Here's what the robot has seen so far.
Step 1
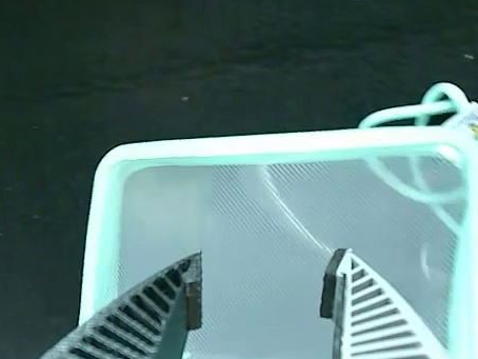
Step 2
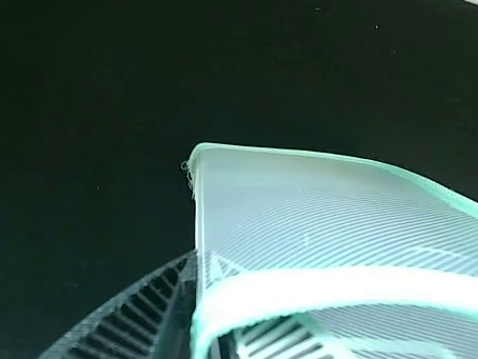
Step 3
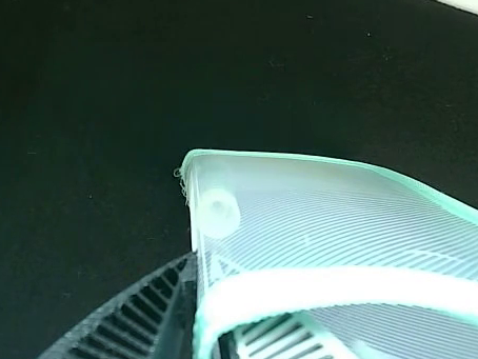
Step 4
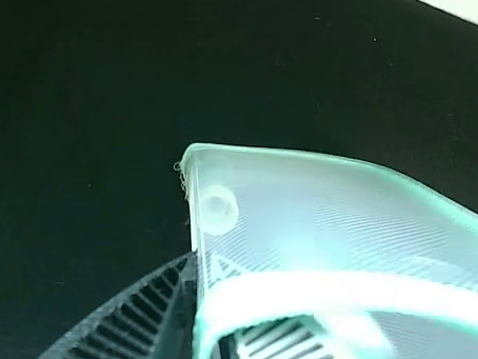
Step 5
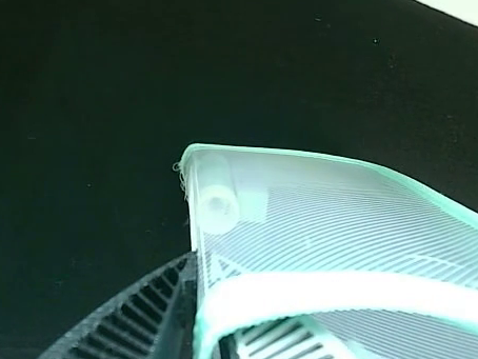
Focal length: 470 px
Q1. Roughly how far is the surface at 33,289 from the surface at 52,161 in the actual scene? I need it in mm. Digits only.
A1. 71

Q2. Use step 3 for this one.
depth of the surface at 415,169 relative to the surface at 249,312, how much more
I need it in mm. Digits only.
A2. 195

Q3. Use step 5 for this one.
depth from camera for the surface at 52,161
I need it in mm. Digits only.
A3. 271

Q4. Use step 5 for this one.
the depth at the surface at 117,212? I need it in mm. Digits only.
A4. 270

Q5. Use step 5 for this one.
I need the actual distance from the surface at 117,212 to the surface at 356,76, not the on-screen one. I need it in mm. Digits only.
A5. 173

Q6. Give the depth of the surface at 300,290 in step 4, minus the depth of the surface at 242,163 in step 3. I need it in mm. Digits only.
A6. -168

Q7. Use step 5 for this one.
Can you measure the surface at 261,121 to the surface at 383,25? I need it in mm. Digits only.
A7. 110

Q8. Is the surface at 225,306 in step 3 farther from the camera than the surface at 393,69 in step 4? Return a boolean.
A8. false

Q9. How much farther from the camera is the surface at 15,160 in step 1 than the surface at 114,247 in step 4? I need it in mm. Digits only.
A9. 70

